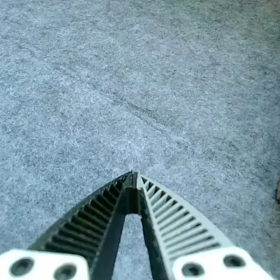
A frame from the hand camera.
farther from lens, the spot at (186, 169) or the spot at (125, 35): The spot at (125, 35).
estimated depth of the spot at (209, 266): 73 millimeters.
the spot at (71, 108) observed depth: 190 millimeters.
the spot at (28, 93) compared to the spot at (208, 43), nearer: The spot at (28, 93).
the spot at (68, 88) depth (from camera): 198 millimeters.
3D distance between the spot at (71, 108) and the spot at (208, 43): 134 millimeters.
